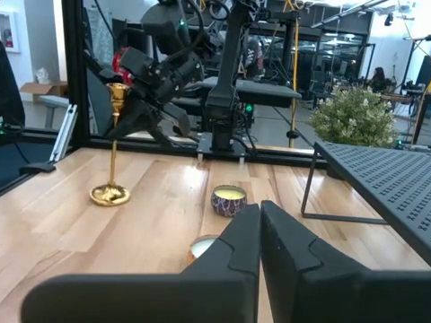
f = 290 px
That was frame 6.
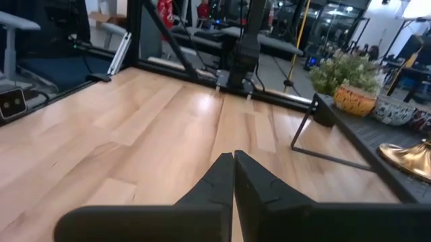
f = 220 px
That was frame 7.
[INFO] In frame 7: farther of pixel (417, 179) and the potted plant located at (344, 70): the potted plant located at (344, 70)
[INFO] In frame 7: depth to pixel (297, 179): 16 inches
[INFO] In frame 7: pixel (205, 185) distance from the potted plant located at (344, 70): 26 inches
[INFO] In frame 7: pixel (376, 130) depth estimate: 13 inches
